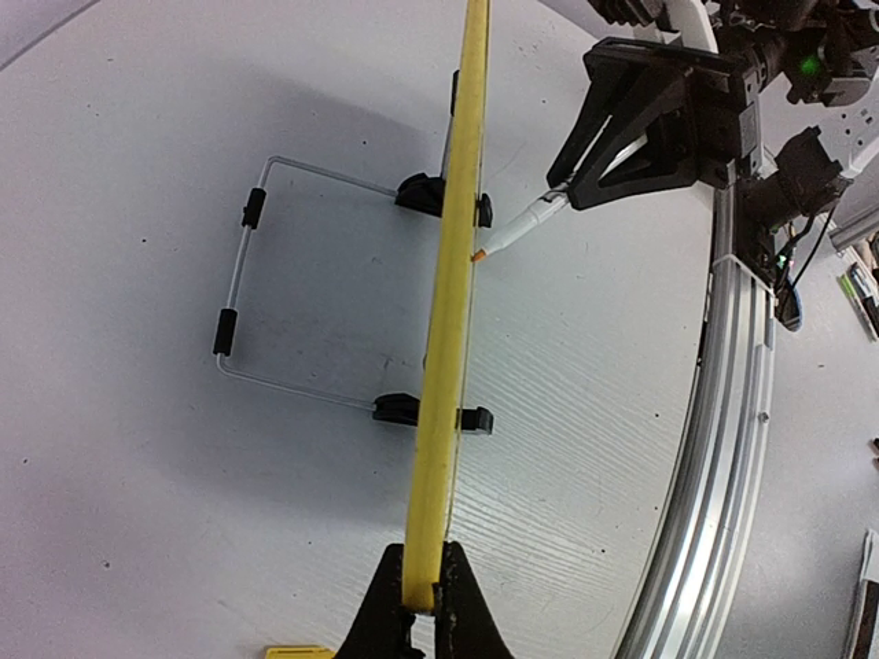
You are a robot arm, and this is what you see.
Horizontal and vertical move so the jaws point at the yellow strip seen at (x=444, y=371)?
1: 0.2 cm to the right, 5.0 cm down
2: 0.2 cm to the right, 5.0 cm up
2: 0.2 cm to the right, 5.0 cm up
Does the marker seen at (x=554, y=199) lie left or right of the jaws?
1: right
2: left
1: right
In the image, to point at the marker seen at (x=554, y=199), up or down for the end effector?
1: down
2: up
2: up
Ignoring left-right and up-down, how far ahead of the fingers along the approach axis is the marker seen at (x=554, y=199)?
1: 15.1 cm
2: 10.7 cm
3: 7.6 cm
1: 15.1 cm
